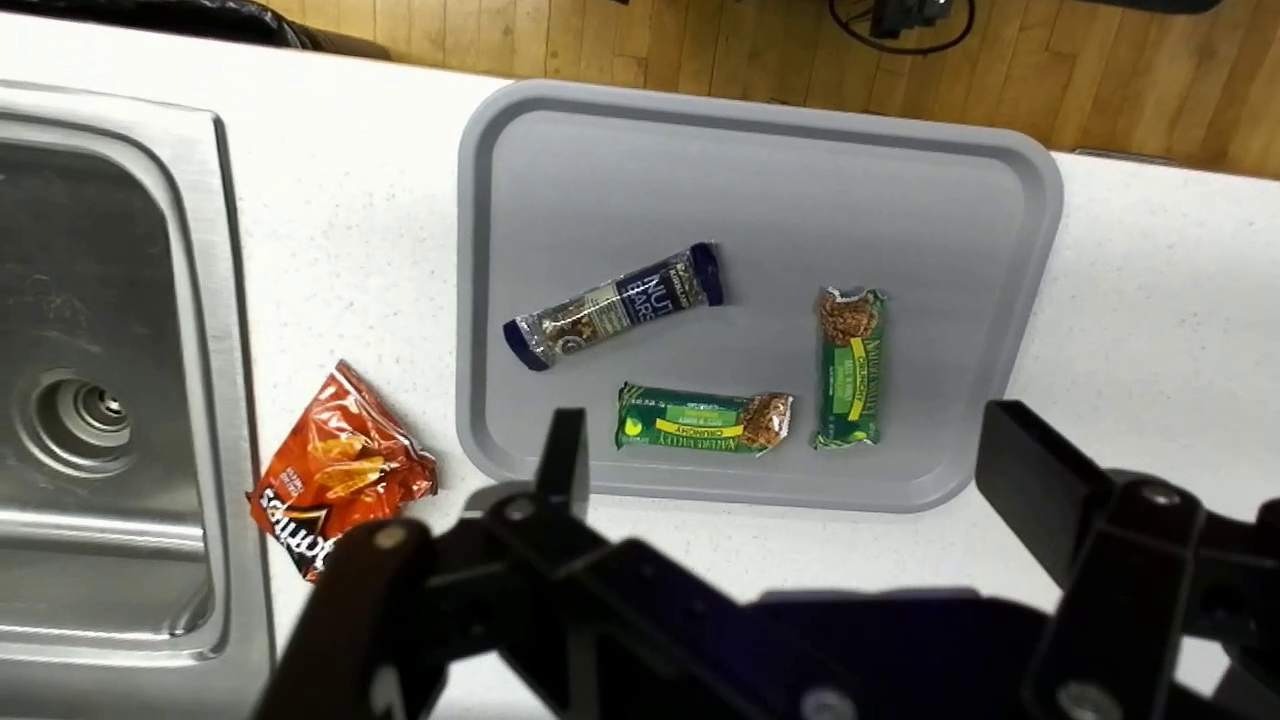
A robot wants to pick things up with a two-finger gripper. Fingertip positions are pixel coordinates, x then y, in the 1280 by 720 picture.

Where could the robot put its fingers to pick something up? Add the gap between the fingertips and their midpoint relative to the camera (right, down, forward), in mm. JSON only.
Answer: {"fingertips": [[596, 271], [626, 337]], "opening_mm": 55, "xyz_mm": [-26, -34, 533]}

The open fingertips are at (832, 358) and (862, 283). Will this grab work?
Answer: No

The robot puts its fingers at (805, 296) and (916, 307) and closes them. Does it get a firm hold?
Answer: No

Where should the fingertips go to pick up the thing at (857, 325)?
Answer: [[805, 371], [883, 366]]

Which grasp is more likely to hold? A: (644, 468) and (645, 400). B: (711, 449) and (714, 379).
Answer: B

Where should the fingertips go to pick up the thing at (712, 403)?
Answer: [[681, 452], [717, 374]]

